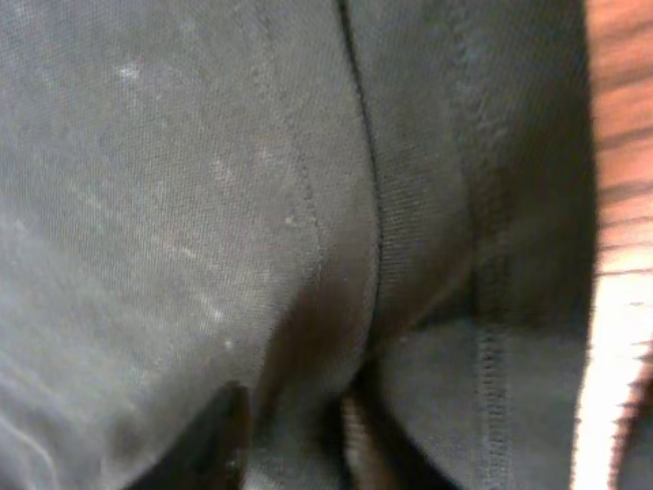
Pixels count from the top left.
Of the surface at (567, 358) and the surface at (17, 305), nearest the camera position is the surface at (567, 358).
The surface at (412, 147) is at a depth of 8.1 centimetres.
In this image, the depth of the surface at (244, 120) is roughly 8.7 centimetres.
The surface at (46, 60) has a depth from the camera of 9.5 centimetres.
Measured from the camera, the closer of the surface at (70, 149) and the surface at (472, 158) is the surface at (472, 158).
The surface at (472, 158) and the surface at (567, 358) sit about 4.6 centimetres from each other.
